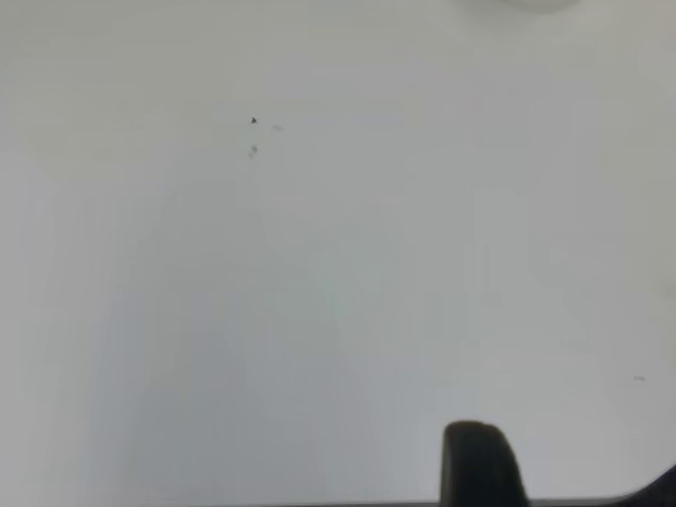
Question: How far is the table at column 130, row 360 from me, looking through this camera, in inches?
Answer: About 19.6 inches.

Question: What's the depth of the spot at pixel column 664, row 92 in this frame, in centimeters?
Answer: It's about 57.9 centimeters away.

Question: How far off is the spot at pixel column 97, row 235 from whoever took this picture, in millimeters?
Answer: That's 535 millimeters.

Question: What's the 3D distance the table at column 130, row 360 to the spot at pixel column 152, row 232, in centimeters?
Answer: I get 8.0 centimeters.

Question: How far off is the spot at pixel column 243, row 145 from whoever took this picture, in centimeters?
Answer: It's 56.4 centimeters away.

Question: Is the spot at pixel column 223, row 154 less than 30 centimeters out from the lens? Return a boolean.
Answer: false

